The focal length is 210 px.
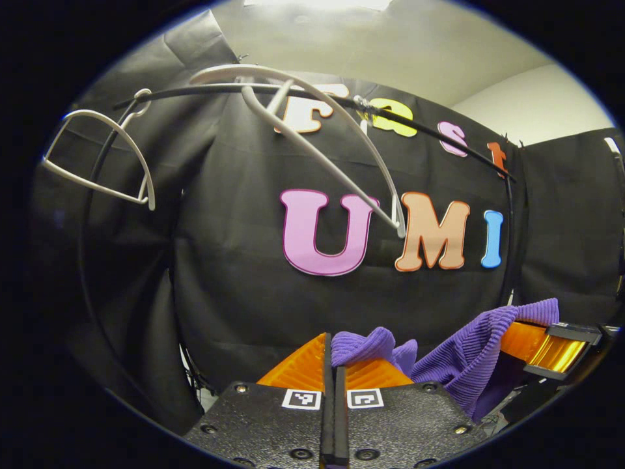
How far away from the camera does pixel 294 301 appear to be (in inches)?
23.02

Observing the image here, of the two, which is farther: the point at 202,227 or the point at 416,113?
the point at 416,113

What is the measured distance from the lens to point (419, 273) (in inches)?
24.44

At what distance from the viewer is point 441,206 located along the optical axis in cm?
63.4

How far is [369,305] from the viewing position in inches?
24.01

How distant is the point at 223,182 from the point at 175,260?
31.3 centimetres

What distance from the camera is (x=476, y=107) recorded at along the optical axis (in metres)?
1.174

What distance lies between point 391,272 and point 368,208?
0.804ft

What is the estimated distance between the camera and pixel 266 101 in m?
0.655

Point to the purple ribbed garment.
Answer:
[472, 355]

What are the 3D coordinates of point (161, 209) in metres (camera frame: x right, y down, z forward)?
(-0.433, -0.081, 0.472)

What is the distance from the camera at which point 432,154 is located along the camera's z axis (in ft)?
2.161

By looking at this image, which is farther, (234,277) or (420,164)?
(420,164)

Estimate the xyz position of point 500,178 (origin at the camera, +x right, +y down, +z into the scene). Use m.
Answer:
(0.908, -0.328, 0.671)

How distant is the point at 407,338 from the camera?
1.868ft

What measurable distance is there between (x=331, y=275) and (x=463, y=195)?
0.620 metres

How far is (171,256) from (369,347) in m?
0.648

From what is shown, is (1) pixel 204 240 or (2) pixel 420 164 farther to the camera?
(2) pixel 420 164
